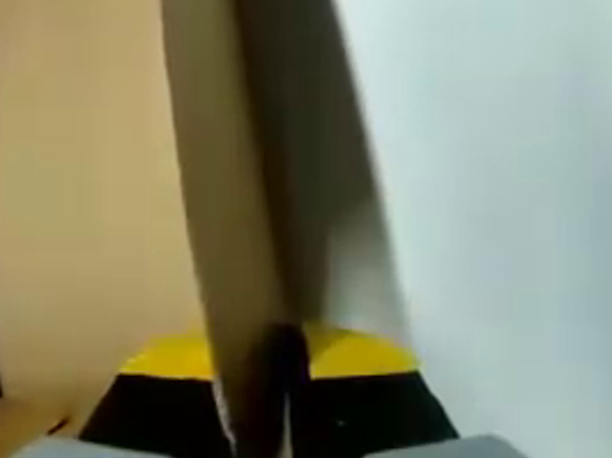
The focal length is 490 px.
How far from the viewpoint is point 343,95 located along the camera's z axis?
0.514 feet

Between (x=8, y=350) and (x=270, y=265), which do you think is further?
(x=8, y=350)

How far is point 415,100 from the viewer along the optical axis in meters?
0.154

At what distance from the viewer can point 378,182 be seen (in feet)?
0.513

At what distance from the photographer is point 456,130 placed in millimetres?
153

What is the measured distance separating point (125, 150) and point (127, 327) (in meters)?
0.063

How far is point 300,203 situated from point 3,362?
0.138 metres

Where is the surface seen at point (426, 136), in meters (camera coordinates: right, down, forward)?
(0.040, -0.029, 0.154)

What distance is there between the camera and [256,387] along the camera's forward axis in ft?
0.331

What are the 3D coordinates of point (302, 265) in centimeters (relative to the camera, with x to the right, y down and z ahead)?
(-0.1, 1.2, 16.0)

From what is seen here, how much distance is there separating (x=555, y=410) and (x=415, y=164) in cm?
10.5

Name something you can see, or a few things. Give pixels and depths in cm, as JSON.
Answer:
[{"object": "white table", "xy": [523, 63], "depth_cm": 14.9}, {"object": "cardboard shoe box", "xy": [63, 84], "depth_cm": 16.2}]

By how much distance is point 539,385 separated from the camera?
15.2 cm

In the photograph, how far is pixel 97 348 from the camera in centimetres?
16.3

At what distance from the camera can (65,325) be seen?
6.47 inches
